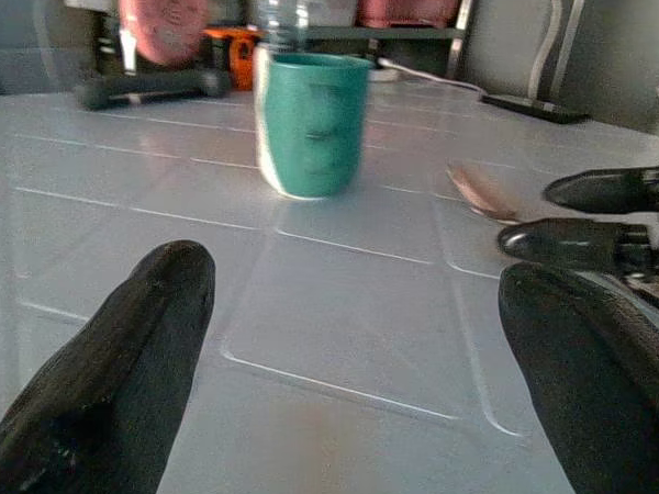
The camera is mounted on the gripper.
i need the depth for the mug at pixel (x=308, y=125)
27.8 cm.
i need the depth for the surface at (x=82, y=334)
6.7 cm.
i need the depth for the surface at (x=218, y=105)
57.1 cm.
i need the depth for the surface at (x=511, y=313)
9.5 cm.
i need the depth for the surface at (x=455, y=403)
17.1 cm.
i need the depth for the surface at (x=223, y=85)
60.1 cm.
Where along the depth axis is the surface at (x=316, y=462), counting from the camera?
14.6 cm.
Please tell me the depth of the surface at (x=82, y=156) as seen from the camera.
38.9 cm.
